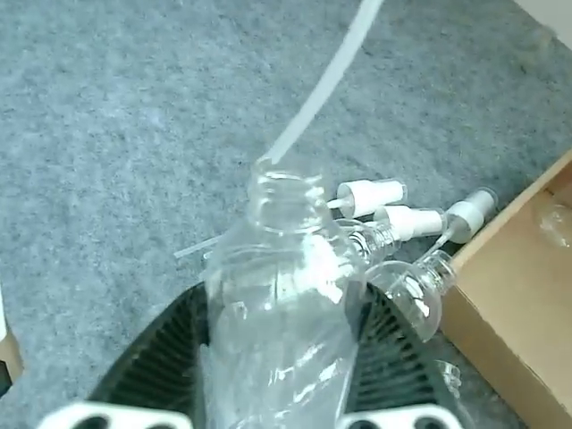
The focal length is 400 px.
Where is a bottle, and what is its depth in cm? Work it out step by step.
Location: (284, 276)
Edges: (207, 293), (365, 293)
Apparent size = 365 - 207 = 158 px
Actual size ~ 4.4 cm
Distance from the camera = focal length * actual size / apparent size = 400 * 4.4 / 158 = 11.1 cm
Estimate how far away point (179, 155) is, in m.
0.255
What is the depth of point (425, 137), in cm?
30.0
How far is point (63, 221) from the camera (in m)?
0.222
